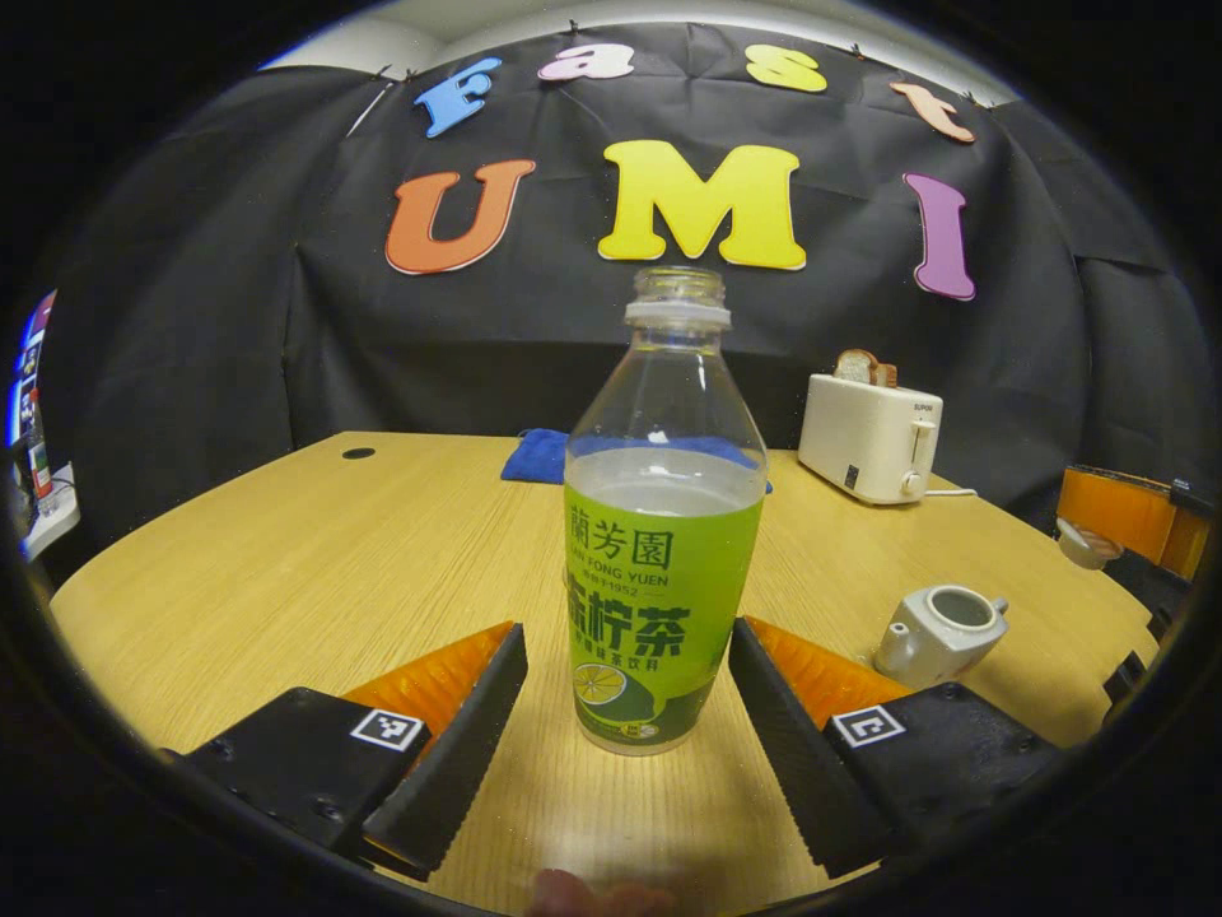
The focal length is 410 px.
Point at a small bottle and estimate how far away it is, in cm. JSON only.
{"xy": [666, 450], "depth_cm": 9.9}
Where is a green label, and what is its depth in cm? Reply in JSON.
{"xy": [654, 564], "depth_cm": 10.1}
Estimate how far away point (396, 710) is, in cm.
7.6
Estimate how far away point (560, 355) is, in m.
0.603
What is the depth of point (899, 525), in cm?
37.6
